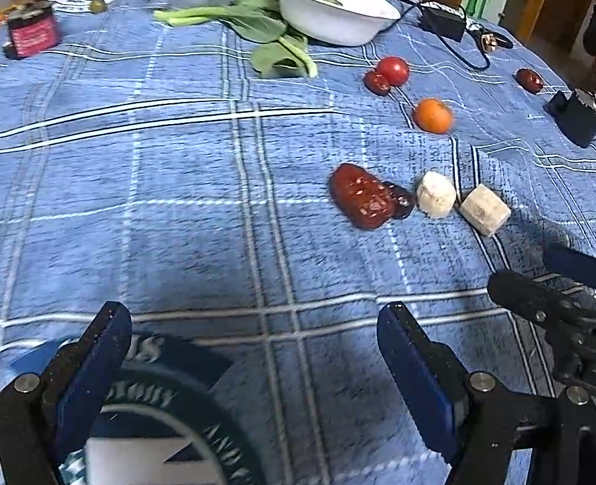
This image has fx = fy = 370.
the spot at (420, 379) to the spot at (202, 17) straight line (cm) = 41.6
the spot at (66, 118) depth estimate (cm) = 20.9
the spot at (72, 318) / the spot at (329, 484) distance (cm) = 14.3
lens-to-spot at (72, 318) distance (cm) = 15.3
